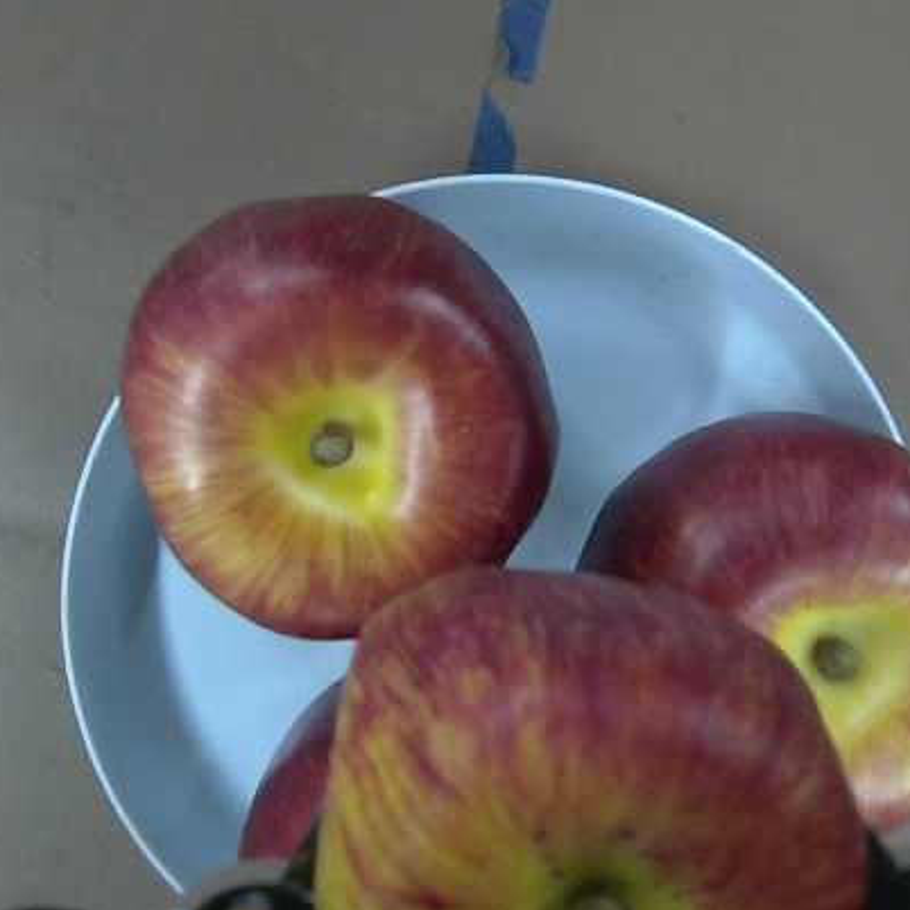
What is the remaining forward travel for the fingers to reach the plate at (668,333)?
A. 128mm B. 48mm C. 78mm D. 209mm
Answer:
C
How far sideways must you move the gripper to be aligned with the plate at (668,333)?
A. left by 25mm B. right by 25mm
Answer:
B
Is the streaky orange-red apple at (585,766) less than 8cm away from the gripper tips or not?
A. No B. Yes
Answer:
B
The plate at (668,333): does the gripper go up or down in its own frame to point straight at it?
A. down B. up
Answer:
B
